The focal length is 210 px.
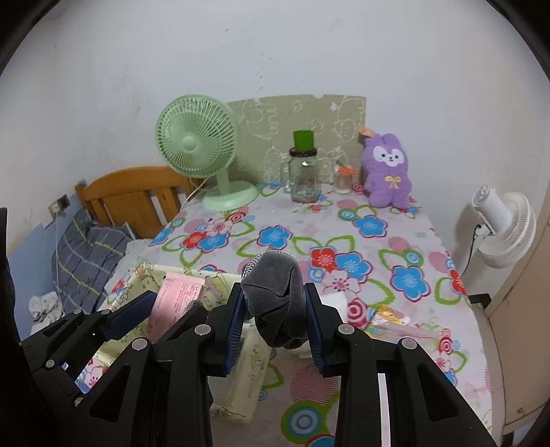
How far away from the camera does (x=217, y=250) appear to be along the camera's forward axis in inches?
17.24

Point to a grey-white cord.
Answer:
(275,299)

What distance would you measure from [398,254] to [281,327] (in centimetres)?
35.9

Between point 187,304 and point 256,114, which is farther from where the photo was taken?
point 256,114

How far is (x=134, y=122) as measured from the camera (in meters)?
0.623

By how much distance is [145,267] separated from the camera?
0.267 m

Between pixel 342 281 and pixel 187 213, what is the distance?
1.545 ft

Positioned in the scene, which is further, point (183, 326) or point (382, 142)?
point (382, 142)

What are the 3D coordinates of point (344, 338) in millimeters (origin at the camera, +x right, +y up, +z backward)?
(28, -39, -71)

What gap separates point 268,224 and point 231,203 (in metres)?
0.146

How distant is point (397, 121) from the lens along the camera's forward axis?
482 millimetres

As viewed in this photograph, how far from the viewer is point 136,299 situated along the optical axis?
129mm

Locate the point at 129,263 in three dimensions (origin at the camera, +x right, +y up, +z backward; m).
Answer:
(-0.449, -0.087, -0.547)

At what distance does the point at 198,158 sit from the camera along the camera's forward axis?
44.6cm

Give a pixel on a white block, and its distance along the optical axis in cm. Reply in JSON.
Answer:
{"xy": [335, 299], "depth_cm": 26.4}

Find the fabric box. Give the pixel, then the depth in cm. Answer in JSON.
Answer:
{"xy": [241, 375], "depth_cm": 14.5}

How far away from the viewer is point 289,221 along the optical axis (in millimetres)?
495

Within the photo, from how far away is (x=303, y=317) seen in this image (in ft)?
0.322

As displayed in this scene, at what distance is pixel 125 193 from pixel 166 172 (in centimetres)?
31.7

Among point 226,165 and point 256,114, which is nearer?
point 226,165
